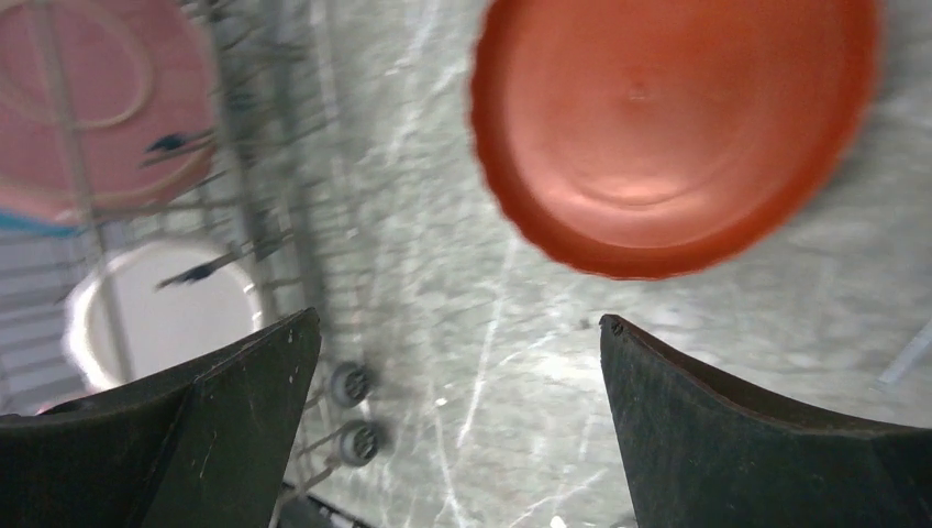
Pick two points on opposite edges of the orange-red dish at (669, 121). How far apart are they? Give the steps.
Physical size ~ 16.5 cm
Edges: (475, 140), (851, 140)
Size in pixels = 851 - 475 = 376 px
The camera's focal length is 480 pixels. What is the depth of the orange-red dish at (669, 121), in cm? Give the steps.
Distance from the camera = focal length * physical size / size in pixels = 480 * 16.5 / 376 = 21.1 cm
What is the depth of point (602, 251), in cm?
24.2
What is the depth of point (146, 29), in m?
0.32
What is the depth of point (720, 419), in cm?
7.5
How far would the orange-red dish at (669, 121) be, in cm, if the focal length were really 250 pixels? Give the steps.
Distance from the camera = focal length * physical size / size in pixels = 250 * 16.5 / 376 = 11.0 cm
